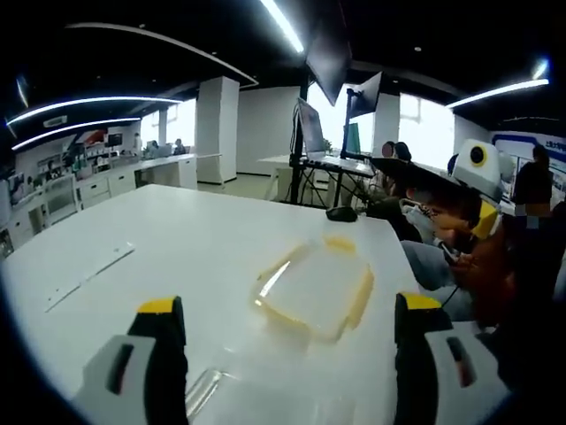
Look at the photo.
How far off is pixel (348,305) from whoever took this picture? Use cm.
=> That's 23.7 centimeters.
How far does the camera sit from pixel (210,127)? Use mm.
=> 3706 millimeters from the camera.
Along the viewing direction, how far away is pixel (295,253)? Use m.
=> 0.353 meters.
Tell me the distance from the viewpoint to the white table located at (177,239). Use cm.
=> About 37.4 centimeters from the camera.
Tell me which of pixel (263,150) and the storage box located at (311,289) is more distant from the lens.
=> Pixel (263,150) is deeper.
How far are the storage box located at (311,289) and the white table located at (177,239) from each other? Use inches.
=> 12.4 inches
